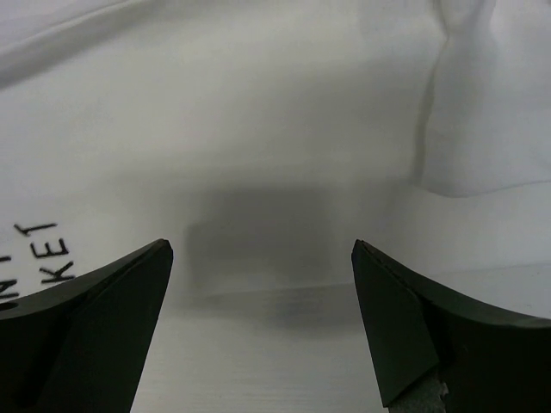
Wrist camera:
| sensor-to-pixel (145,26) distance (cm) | 14 |
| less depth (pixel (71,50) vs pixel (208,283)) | pixel (71,50) |
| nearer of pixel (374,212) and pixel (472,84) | pixel (472,84) |
